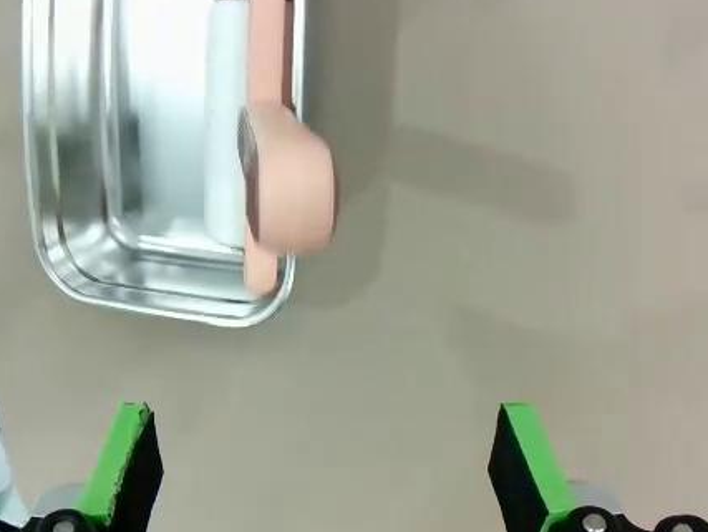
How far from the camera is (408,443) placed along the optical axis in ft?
1.051

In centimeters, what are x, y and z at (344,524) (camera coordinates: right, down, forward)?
(-0.5, 16.0, 34.8)

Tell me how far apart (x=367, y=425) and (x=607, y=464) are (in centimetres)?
13.8

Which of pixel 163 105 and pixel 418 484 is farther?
pixel 418 484

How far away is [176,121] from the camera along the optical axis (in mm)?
283

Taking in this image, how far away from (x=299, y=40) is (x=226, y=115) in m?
0.044

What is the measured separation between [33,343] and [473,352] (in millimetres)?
271

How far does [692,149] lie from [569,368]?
0.406 ft

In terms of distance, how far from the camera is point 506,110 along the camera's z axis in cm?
25.7

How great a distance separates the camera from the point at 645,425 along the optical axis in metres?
0.292

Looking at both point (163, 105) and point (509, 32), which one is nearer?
point (509, 32)

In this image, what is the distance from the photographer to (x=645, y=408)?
289 mm

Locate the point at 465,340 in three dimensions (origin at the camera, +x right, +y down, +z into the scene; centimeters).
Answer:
(5.5, 3.7, 29.5)

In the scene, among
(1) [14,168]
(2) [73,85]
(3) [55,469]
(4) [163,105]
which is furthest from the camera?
(3) [55,469]

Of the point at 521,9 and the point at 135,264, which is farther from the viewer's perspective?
the point at 135,264

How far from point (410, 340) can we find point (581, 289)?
0.291 ft

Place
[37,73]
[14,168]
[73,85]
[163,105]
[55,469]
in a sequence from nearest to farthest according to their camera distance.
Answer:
[37,73] → [73,85] → [163,105] → [14,168] → [55,469]

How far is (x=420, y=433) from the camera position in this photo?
317 mm

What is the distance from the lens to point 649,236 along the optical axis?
0.858 feet

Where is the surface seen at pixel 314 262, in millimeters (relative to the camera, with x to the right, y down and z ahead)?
(-20, -2, 295)

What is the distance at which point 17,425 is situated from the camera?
0.377m

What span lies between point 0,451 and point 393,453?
0.517m

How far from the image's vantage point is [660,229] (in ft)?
0.851
